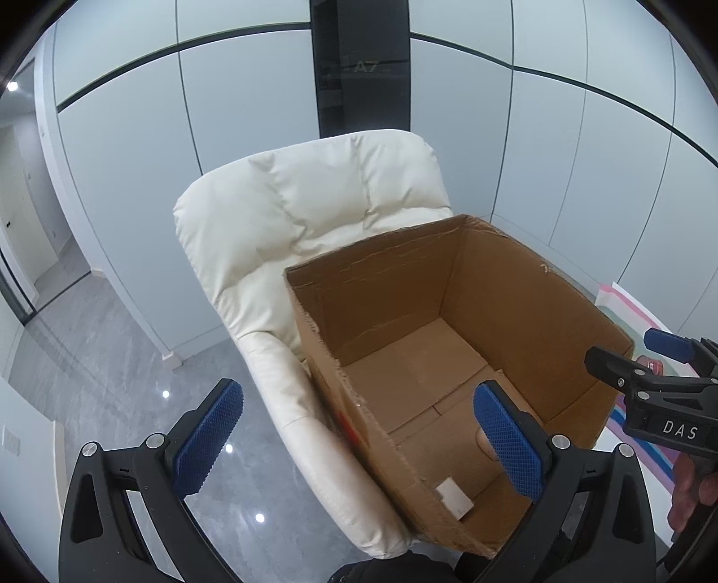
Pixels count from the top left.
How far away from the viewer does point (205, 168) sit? About 62.1 cm.
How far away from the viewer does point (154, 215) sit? About 60.5 cm.
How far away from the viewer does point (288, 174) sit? About 41.0 cm.
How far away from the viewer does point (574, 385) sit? About 27.6 cm.
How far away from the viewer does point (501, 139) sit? About 117.2 cm.
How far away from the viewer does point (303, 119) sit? About 68.1 cm.
